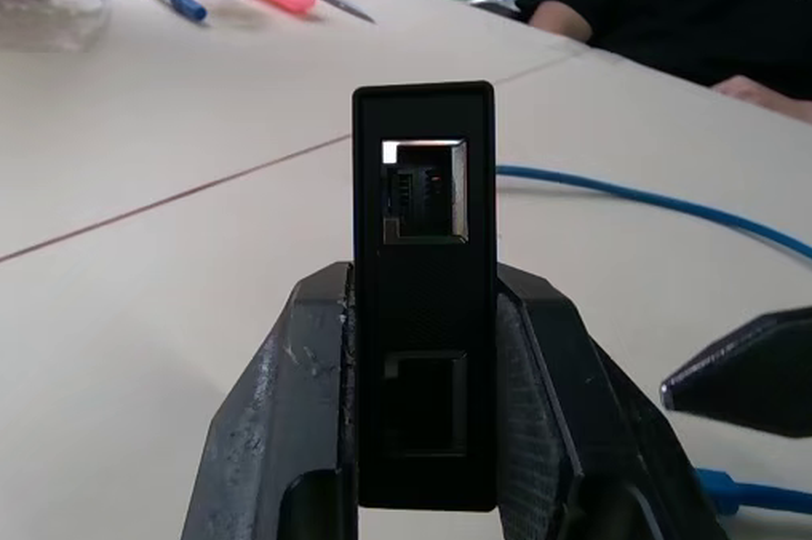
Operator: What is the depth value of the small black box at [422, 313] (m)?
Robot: 0.080m
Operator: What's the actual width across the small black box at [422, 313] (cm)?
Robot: 1.8cm
